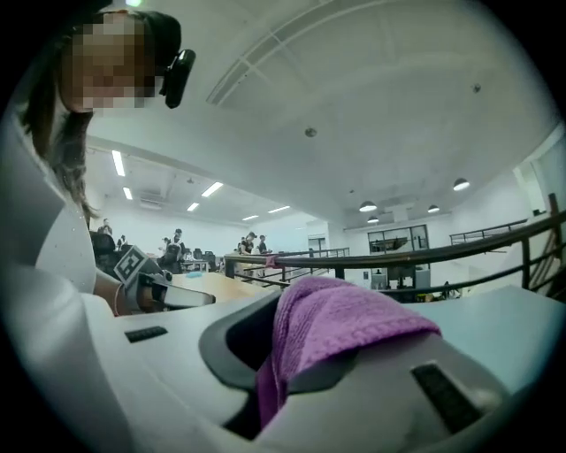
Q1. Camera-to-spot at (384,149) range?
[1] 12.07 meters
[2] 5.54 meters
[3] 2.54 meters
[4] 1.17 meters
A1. 3

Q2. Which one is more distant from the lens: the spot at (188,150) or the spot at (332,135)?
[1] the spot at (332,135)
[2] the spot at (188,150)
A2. 1

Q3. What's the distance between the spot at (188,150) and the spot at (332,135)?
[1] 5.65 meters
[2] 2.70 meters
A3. 2

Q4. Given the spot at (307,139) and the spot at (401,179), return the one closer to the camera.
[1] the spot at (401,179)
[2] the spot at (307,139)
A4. 2

